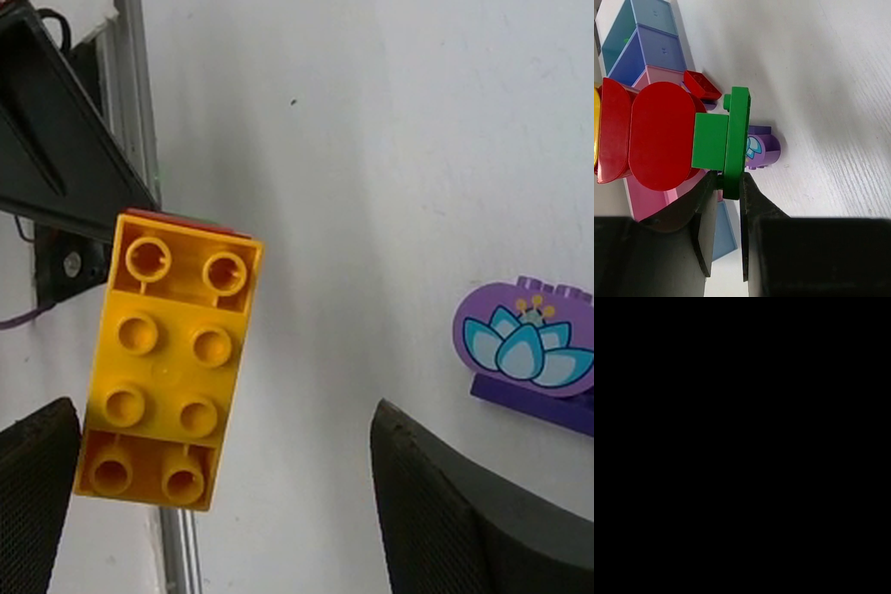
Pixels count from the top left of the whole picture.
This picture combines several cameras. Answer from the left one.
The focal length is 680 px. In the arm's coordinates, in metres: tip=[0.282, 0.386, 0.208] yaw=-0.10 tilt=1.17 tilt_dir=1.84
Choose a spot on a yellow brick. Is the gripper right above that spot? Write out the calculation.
Yellow brick: pixel (165, 356)
Where the gripper would land: (223, 415)
Gap right in the picture ≈ -0.005 m
Gap up in the picture ≈ 0.013 m
Picture right, in the arm's axes = (cos(yaw), sin(yaw)) = (cos(-0.10), sin(-0.10)) = (0.995, -0.100)
Picture up, in the arm's axes = (-sin(yaw), cos(yaw)) = (0.100, 0.995)
Move = gap right × picture right + gap up × picture up = -0.005 × (0.995, -0.100) + 0.013 × (0.100, 0.995) = (-0.004, 0.013) m
New position = tip + move = (0.282, 0.386) + (-0.004, 0.013) = (0.278, 0.399) m
Length of the move = √((-0.004)² + 0.013²) = 0.014 m
Lined up (within 0.02 m)? 0.014 < 0.02, so yes
